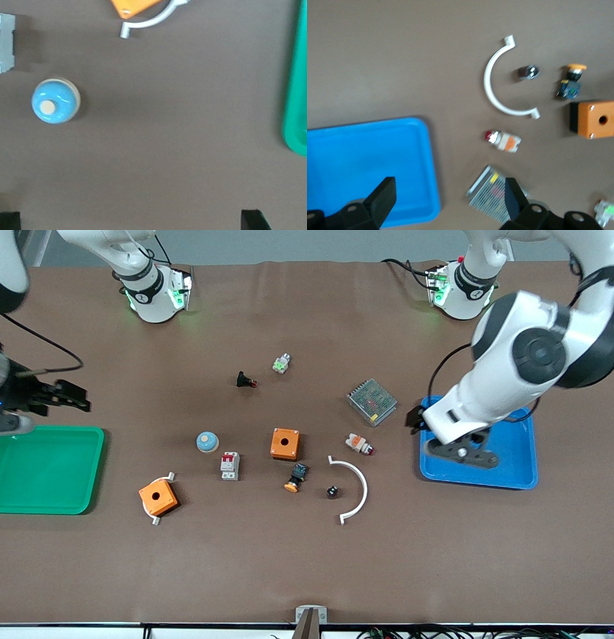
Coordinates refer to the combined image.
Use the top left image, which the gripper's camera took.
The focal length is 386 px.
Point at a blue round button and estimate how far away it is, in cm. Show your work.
Position in the image: (56, 102)
Endpoints: (31, 100), (80, 100)
Span in the image = 80 − 31 = 49 px
True span ≈ 6.4 cm
Distance from the camera = focal length × true span / span in the image = 386 × 6.4 / 49 = 50.4 cm
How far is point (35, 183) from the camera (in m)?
0.580
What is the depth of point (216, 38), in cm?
50.6
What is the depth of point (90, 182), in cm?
57.1
